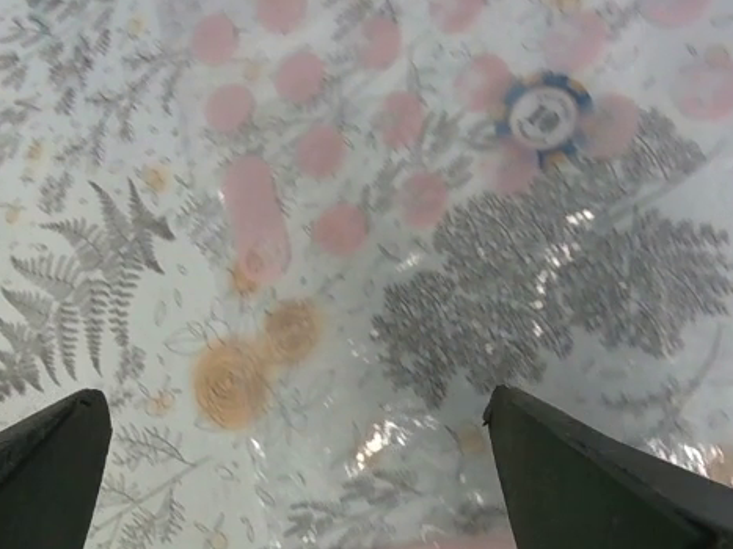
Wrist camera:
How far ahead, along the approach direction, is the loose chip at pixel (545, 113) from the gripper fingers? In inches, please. That'd be 6.7 inches.
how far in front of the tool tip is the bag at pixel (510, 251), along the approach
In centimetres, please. 12.6 centimetres forward.
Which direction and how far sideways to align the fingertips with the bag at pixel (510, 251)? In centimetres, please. Approximately 9.0 centimetres right.
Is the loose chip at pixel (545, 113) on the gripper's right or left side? Looks like right.
